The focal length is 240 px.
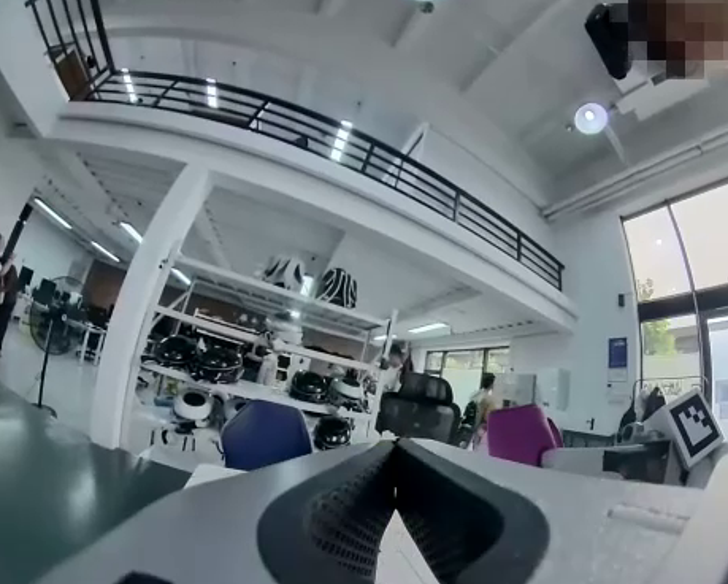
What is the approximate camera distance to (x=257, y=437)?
98.7 centimetres

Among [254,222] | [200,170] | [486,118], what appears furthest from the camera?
[486,118]

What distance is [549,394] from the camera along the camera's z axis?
280.3 centimetres

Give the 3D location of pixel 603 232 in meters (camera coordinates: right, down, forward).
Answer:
(4.052, -1.166, 2.953)

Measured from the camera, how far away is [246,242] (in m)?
3.65

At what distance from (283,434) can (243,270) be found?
14.407 ft

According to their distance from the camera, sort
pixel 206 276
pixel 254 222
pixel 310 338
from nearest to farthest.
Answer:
pixel 206 276
pixel 254 222
pixel 310 338

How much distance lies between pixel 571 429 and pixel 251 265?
604.5cm

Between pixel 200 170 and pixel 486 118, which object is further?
pixel 486 118

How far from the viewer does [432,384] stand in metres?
1.32

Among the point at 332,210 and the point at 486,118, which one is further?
the point at 486,118

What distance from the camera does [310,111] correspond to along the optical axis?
2.53 metres

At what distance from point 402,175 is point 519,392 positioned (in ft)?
12.37

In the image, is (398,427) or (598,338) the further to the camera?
(598,338)

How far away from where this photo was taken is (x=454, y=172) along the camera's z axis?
3.30 m

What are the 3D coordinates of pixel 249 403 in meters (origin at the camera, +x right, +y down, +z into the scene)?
(-0.591, 0.549, 1.098)

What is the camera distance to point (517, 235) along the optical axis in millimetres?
3282

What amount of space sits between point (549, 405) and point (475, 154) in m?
4.18

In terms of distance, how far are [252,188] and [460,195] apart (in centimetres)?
250.1

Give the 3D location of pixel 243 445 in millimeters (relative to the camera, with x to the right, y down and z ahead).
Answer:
(-576, 684, 935)

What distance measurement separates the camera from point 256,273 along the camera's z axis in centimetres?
199.6

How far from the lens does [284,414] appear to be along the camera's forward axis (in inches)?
44.37

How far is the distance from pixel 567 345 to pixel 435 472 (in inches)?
175.84
